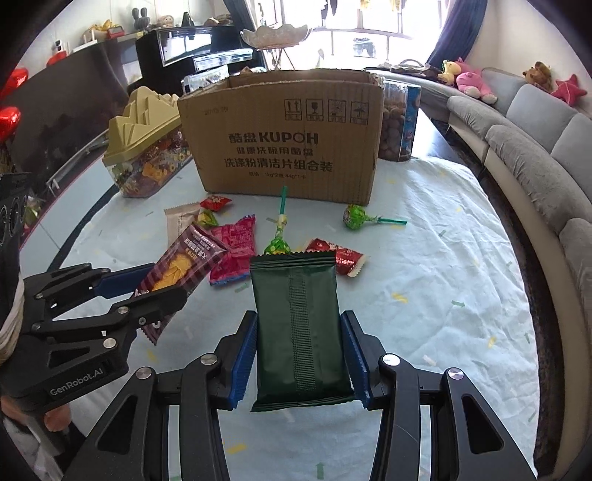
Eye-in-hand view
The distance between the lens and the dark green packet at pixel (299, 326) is 11.1 centimeters.
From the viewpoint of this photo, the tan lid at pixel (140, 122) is 27.3 centimeters away.
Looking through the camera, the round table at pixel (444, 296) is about 18.4 centimeters away.
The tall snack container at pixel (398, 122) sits 29.1 centimeters from the camera.
